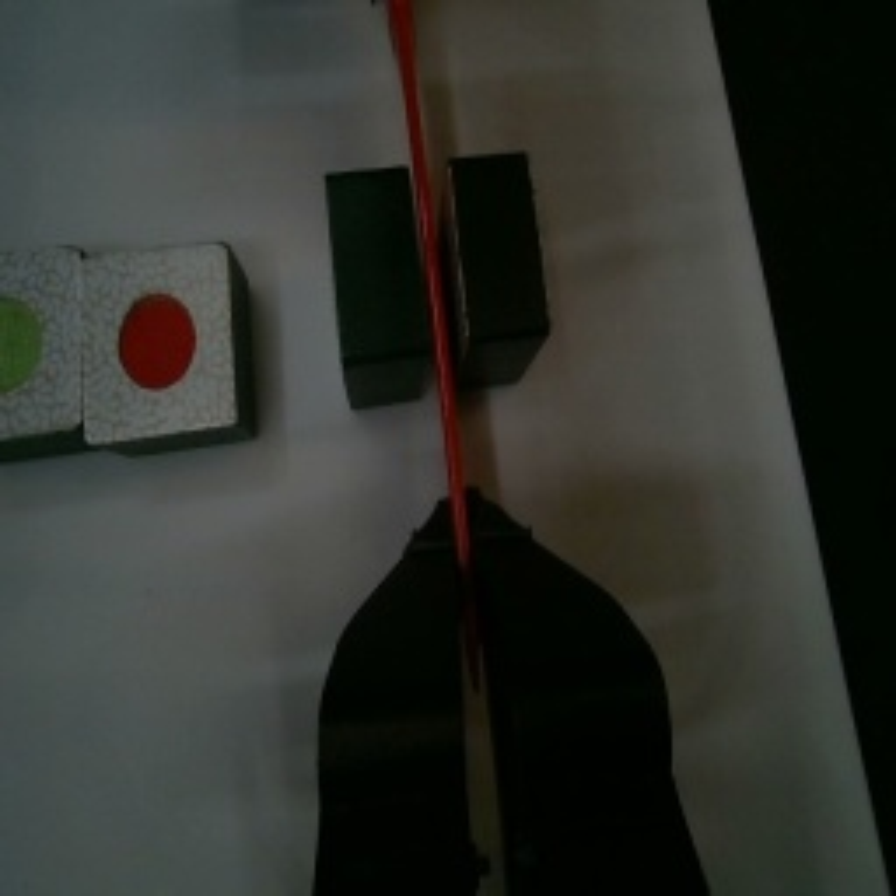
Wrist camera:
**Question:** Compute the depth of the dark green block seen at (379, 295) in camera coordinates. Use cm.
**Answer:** Estimated at 11.4 cm.

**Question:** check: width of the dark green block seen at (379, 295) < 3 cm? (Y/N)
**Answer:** Y.

